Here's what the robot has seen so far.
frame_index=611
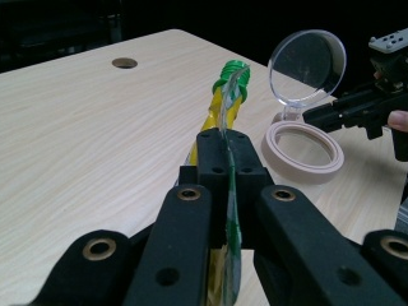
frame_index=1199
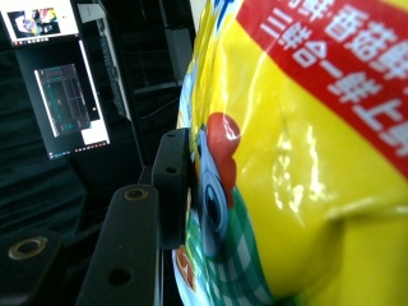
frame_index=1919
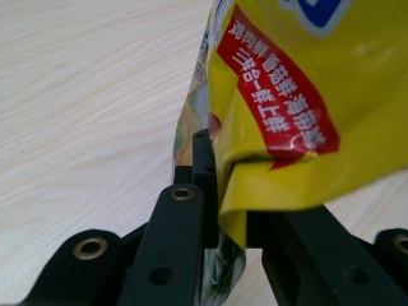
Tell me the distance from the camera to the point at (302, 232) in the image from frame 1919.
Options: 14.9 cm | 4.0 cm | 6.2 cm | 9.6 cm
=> 6.2 cm
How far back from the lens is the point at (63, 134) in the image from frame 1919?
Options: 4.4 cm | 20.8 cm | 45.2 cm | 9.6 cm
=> 20.8 cm
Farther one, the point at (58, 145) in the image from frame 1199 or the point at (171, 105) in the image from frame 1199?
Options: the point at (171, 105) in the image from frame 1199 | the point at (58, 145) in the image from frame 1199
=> the point at (171, 105) in the image from frame 1199
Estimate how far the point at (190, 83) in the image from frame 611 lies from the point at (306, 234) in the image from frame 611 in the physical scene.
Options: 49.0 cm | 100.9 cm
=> 49.0 cm
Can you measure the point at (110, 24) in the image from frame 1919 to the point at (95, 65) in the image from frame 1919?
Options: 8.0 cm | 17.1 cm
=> 8.0 cm
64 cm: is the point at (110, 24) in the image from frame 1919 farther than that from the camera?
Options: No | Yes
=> No
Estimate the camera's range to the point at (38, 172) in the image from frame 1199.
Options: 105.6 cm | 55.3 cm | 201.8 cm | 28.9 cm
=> 201.8 cm
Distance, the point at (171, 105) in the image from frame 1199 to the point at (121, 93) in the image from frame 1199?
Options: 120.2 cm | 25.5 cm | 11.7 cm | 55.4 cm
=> 55.4 cm
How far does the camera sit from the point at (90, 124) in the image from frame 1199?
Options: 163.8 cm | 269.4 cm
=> 163.8 cm
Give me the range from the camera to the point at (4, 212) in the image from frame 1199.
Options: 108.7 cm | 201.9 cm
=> 201.9 cm
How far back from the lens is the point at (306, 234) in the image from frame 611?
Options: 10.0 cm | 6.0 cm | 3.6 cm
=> 6.0 cm
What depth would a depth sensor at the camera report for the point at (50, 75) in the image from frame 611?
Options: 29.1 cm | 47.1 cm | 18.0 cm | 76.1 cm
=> 47.1 cm
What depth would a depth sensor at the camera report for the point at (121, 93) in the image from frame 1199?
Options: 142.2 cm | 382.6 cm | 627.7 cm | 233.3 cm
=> 142.2 cm
